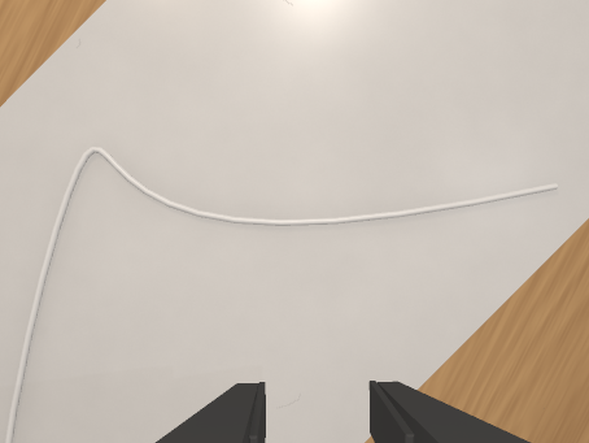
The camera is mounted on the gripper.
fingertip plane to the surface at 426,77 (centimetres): 7.1
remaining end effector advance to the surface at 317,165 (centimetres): 7.2
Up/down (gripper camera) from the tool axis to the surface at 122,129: up
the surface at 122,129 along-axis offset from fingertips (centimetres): 7.1
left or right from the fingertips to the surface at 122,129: left
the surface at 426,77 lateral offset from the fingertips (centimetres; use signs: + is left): -6.1
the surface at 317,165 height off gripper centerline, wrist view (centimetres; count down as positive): -9.5
